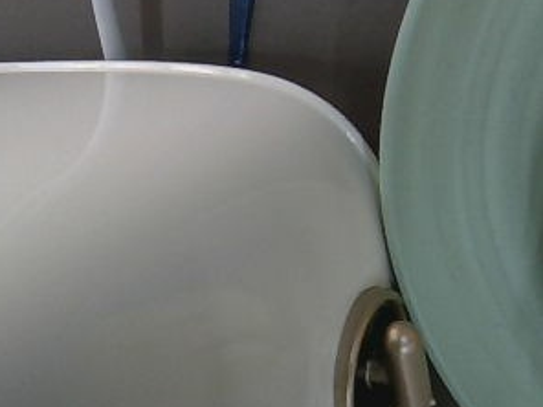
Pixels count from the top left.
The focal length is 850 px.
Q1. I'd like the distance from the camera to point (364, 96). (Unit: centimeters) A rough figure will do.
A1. About 23 centimeters

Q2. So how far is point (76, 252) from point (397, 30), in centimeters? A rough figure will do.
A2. About 11 centimeters

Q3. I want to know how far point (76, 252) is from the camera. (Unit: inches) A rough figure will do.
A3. About 6 inches

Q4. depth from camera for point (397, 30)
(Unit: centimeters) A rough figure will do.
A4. About 22 centimeters

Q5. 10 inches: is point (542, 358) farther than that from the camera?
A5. No

